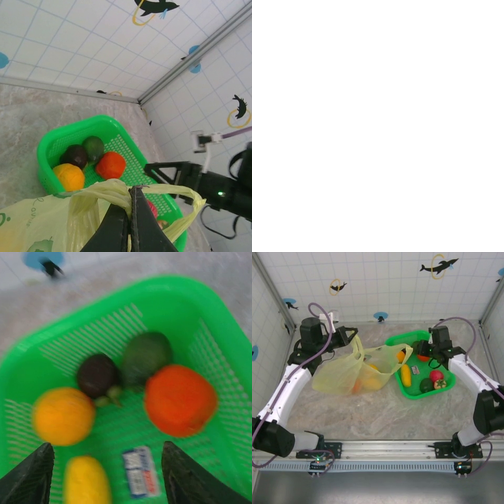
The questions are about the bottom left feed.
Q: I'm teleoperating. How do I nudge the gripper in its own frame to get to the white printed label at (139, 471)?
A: Right 1.6 inches, down 5.3 inches, forward 4.0 inches.
